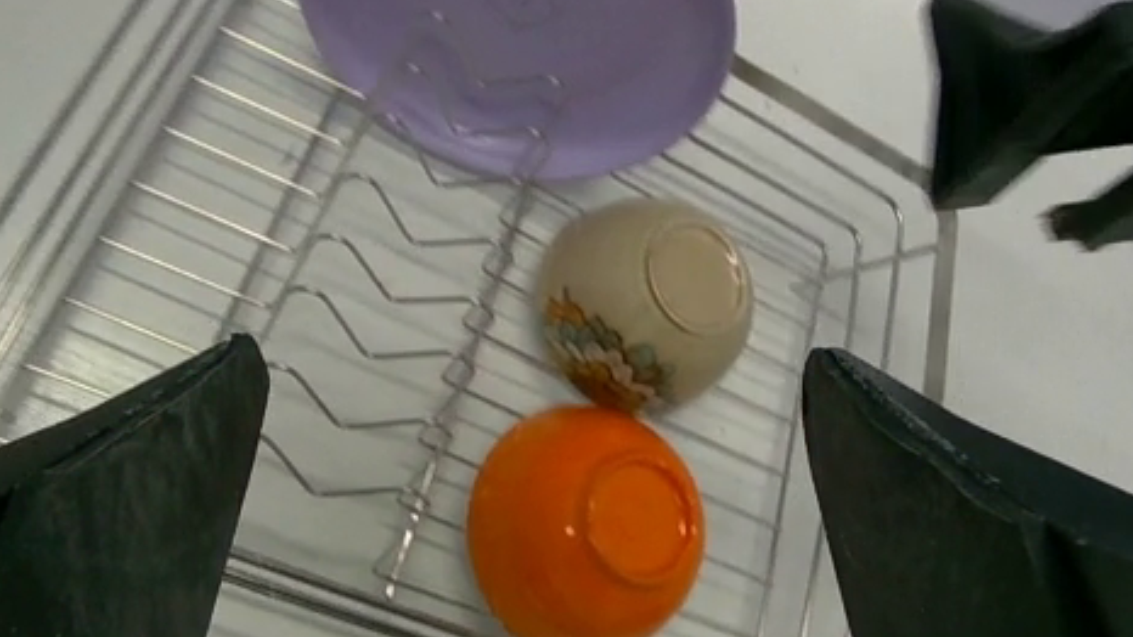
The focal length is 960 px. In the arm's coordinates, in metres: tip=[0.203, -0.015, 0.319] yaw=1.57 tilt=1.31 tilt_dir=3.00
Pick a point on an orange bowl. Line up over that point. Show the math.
Orange bowl: pixel (584, 504)
Where the gripper would land: (214, 533)
Offset right in the picture ~ 0.133 m
Offset up in the picture ~ 0.013 m
Picture right, in the arm's axes = (cos(yaw), sin(yaw)) = (cos(1.57), sin(1.57)) = (0.001, 1.000)
Picture up, in the arm's axes = (-sin(yaw), cos(yaw)) = (-1.000, 0.001)
Move = offset right * picture right + offset up * picture up = 0.133 * (0.001, 1.000) + 0.013 * (-1.000, 0.001) = (-0.013, 0.133) m
Target = tip + move = (0.203, -0.015) + (-0.013, 0.133) = (0.190, 0.118) m
Length of the move = sqrt((-0.013)**2 + 0.133**2) = 0.134 m
Lined up before moving (within 0.02 m)? 0.134 >= 0.02, so no
